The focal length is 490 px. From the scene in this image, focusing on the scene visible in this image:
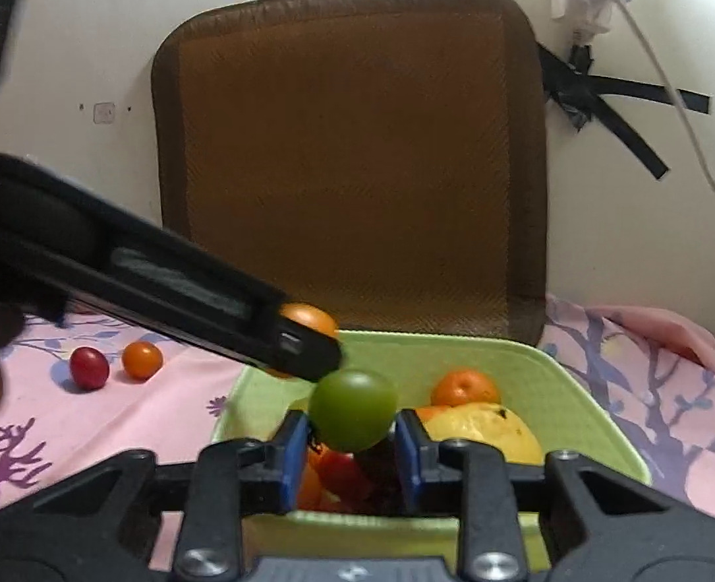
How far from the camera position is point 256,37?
42.2cm

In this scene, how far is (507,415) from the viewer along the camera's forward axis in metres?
0.19

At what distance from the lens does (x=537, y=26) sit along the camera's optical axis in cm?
38.2

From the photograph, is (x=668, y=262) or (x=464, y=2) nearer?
(x=464, y=2)

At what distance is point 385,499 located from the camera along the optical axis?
0.17m

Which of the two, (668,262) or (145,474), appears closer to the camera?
(145,474)

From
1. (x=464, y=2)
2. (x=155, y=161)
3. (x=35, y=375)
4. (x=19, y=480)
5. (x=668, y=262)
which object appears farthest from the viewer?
(x=155, y=161)

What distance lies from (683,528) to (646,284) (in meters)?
0.44

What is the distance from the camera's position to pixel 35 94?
0.50 meters

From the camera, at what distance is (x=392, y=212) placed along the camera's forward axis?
1.436 feet

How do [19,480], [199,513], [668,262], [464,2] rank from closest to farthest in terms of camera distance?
[199,513] < [19,480] < [464,2] < [668,262]

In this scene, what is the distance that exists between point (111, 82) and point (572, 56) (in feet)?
1.60

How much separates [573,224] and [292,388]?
30.6cm

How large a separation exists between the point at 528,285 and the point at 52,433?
0.40 meters

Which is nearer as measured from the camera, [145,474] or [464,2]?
[145,474]

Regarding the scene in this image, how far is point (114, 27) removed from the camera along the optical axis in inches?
18.08

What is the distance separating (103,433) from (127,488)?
0.20 m

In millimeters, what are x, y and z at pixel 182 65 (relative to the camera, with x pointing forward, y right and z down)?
(445, -179, -233)

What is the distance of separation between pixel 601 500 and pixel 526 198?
14.67 inches

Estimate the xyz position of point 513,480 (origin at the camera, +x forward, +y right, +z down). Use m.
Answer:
(0.087, 0.031, 0.037)

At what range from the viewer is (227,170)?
465 mm

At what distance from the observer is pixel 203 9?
438 millimetres

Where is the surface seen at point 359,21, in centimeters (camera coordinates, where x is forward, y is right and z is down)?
(40.1, 0.3, -24.6)
